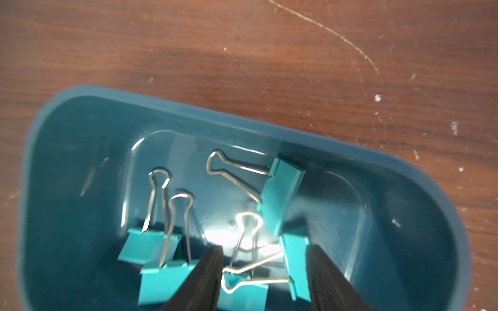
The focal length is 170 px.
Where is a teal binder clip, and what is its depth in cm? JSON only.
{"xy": [284, 174], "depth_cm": 14.3}
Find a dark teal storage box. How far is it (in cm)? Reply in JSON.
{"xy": [379, 215], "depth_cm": 13.3}
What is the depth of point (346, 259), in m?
0.144
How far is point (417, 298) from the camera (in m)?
0.095
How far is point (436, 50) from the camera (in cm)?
13.0
